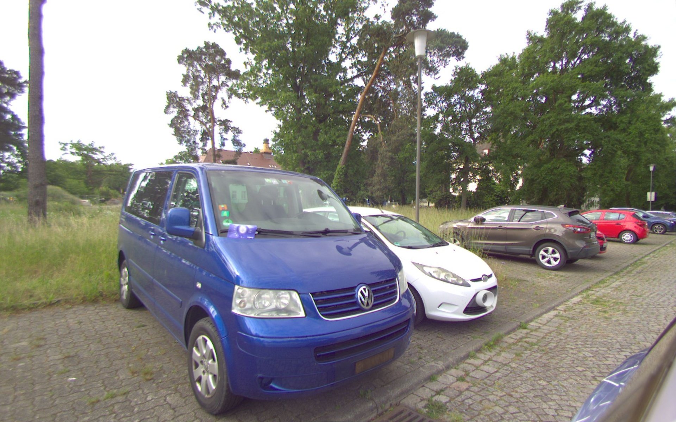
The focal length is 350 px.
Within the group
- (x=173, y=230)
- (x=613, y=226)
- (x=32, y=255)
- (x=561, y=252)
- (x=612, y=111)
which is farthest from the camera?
(x=612, y=111)

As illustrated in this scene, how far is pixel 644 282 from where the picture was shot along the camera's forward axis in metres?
7.20

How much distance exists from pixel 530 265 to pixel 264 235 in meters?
8.76

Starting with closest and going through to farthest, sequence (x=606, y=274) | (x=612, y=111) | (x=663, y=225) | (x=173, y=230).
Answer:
(x=173, y=230) < (x=606, y=274) < (x=663, y=225) < (x=612, y=111)

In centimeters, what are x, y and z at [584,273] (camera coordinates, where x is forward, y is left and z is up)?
(834, -600, -151)

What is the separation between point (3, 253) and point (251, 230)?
18.3ft

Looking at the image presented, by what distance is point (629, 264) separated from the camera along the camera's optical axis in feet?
31.6

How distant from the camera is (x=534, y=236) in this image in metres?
9.13

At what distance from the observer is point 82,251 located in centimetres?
636

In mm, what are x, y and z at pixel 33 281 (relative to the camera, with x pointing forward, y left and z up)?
(5233, 4486, -1077)

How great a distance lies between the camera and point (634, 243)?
15.0 meters

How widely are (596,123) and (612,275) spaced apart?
41339 millimetres

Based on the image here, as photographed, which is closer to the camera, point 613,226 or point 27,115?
point 27,115

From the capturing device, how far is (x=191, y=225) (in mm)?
2898

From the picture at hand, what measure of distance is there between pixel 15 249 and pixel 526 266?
1102cm

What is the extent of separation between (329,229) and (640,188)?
82.7 meters

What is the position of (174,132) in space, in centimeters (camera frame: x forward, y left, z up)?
(4481, 2035, 927)

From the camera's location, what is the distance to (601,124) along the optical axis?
40863 millimetres

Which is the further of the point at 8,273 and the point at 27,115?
the point at 27,115

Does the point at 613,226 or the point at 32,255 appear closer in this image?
the point at 32,255

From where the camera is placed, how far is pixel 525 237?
9.30m

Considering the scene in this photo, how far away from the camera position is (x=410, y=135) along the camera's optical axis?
32037 mm

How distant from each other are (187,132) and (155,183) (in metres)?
45.6
